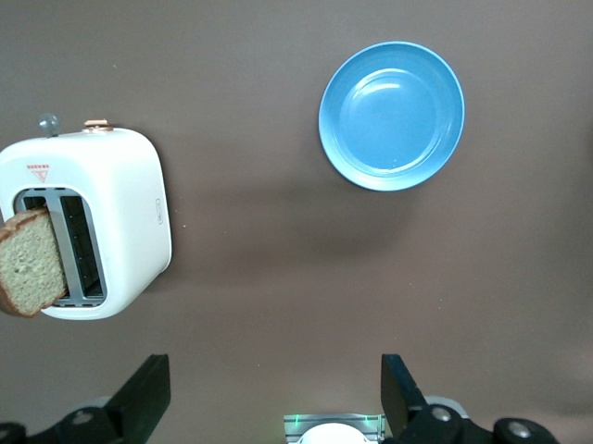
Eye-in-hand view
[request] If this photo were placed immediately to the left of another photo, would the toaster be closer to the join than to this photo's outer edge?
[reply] no
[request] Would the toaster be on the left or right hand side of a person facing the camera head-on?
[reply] right
